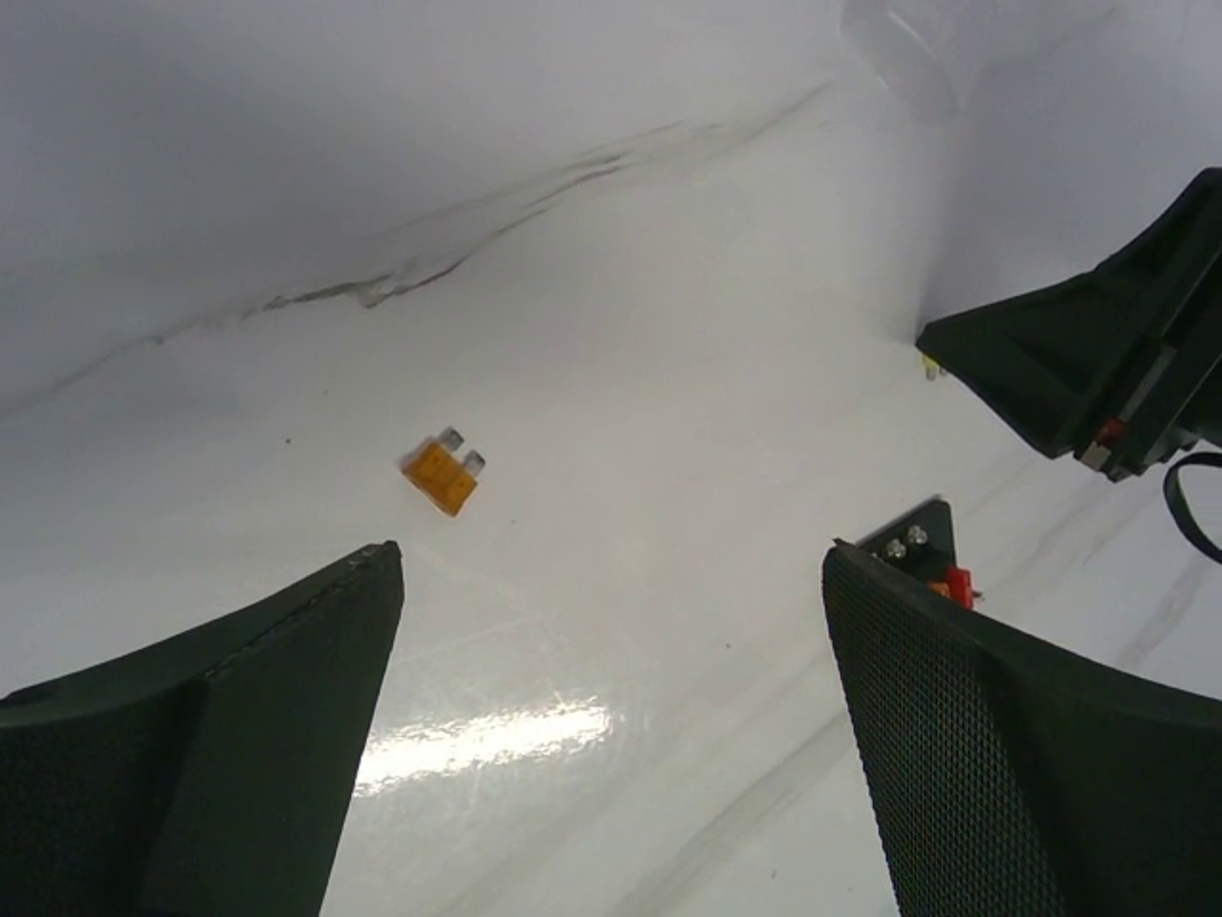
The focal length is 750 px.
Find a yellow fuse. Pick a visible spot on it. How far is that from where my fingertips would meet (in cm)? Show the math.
Where the fingertips would meet: at (579, 552), depth ≈ 15.0 cm
Yellow fuse: at (447, 482), depth ≈ 21.1 cm
Forward = object depth − fingertip depth = 21.1 − 15.0 = 6.1 cm
Right of the fingertips ≈ -4.0 cm
Down from the fingertips ≈ -1.2 cm
Total distance = √(forward² + right² + down²) = √(6.1² + (-4.0)² + (-1.2)²) = 7.4 cm
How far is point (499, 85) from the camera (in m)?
0.21
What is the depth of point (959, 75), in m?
0.30
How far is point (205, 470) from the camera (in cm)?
17.9
